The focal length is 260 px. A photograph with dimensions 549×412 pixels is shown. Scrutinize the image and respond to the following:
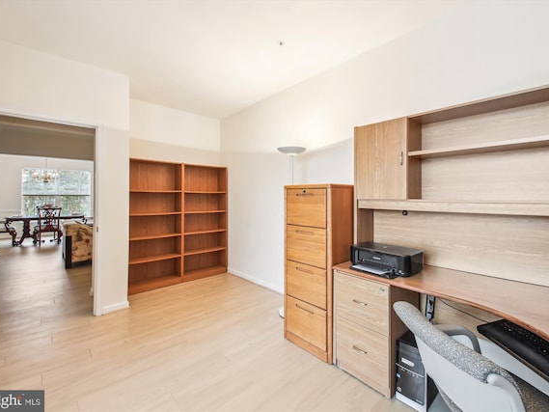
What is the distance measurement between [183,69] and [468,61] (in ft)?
9.09

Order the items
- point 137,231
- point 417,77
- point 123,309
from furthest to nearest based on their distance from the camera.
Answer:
point 137,231 → point 123,309 → point 417,77

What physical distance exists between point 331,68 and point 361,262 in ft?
7.07

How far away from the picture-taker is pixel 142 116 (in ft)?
13.1

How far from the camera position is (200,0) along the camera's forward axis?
1.95m

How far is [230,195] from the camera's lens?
4.56 metres

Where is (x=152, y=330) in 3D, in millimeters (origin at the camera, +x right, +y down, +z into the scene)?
(-1209, 1246, 2654)

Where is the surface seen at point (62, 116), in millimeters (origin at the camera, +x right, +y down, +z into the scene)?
(-2183, -927, 2785)

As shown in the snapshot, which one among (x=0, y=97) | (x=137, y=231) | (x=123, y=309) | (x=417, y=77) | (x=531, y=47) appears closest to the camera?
(x=531, y=47)

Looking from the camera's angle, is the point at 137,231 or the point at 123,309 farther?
the point at 137,231

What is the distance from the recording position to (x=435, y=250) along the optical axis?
1981mm

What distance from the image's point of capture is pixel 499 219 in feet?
5.52

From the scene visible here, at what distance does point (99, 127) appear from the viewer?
2.99 meters

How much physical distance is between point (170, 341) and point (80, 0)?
112 inches

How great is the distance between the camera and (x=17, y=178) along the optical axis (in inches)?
337

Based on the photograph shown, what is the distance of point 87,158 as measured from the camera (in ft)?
19.7

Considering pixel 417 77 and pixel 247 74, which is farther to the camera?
pixel 247 74

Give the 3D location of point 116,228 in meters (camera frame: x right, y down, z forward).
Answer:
(-1.85, 0.26, 3.14)

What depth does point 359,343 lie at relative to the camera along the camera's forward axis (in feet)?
6.12

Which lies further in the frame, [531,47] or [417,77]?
[417,77]

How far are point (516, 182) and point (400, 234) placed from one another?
85cm

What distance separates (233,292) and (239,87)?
9.08ft

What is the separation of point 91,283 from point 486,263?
5.04 m
